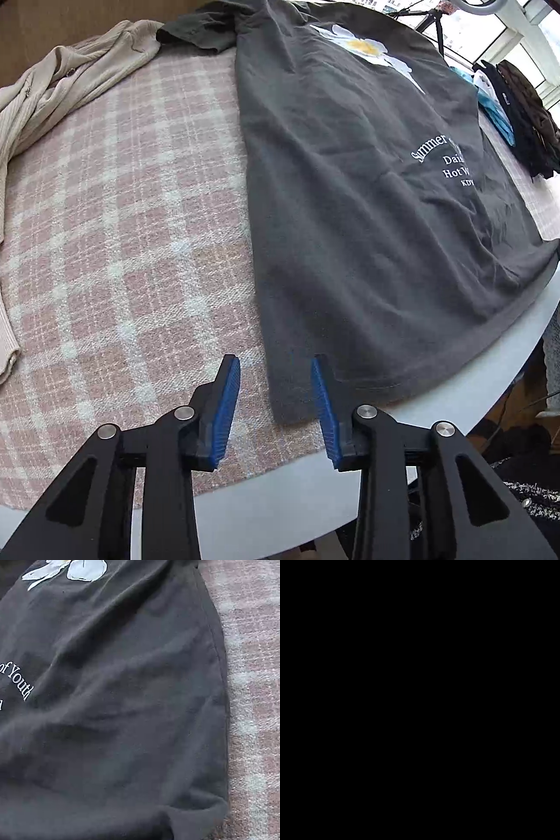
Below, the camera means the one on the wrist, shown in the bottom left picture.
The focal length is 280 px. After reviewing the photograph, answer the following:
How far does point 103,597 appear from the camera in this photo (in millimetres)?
246

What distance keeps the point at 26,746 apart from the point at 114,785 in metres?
0.077

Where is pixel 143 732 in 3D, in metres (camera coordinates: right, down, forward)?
(0.002, 0.020, 0.169)

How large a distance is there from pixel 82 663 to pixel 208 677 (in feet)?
0.333

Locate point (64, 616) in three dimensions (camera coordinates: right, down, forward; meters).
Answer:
(-0.076, -0.086, 0.260)

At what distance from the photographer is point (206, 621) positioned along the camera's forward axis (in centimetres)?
19.0

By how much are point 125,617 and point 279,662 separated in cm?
12.7

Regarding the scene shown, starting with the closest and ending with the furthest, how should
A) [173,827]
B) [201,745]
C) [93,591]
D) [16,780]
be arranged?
[173,827]
[201,745]
[16,780]
[93,591]

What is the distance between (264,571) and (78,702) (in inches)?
7.13

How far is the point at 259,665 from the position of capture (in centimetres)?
15.7

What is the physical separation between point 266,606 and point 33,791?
213 millimetres

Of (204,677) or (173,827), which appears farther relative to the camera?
(204,677)

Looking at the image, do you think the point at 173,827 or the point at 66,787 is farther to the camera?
the point at 66,787

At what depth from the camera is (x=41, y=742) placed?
187 mm

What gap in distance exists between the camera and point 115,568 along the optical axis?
26.6cm

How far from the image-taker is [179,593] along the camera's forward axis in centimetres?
21.6

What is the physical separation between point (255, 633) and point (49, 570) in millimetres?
303

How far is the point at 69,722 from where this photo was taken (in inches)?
7.29

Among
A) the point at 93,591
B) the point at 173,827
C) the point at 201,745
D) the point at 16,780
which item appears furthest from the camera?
the point at 93,591

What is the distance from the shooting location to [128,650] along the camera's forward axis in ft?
0.674

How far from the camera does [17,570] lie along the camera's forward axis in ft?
1.478

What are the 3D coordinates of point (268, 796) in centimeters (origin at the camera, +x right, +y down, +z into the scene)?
(6.4, 4.7, 12.0)

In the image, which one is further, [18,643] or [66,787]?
[18,643]
